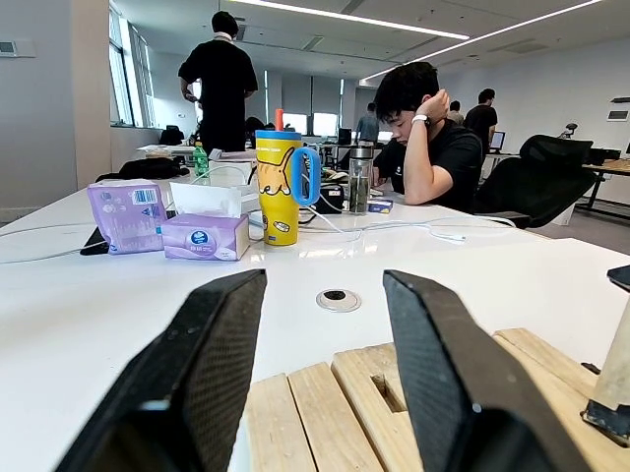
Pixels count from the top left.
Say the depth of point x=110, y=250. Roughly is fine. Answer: approx. 503 mm
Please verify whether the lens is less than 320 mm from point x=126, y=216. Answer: no
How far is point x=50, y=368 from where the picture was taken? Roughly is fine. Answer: approx. 260 mm
